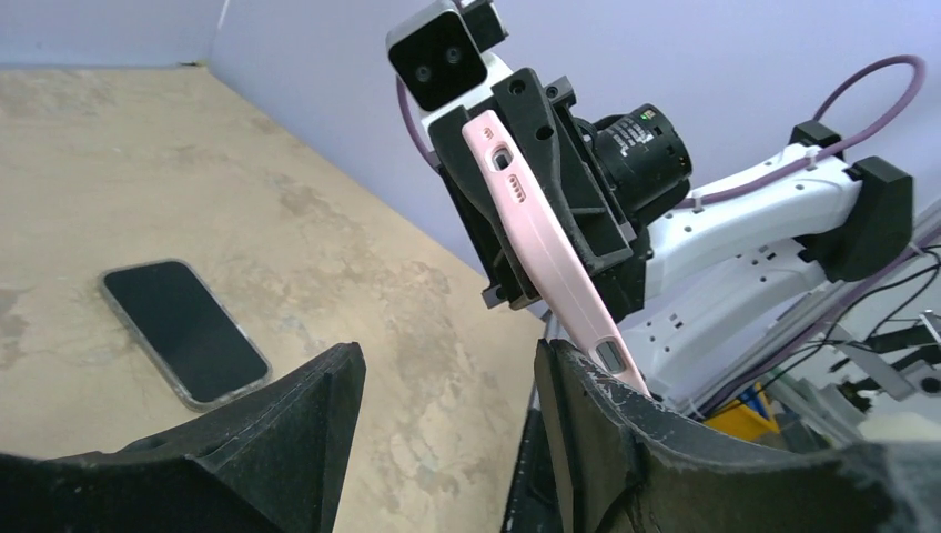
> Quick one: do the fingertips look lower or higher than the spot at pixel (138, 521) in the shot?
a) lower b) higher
b
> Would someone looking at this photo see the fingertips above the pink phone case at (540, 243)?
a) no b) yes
a
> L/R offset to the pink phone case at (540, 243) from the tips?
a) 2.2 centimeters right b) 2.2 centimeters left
a
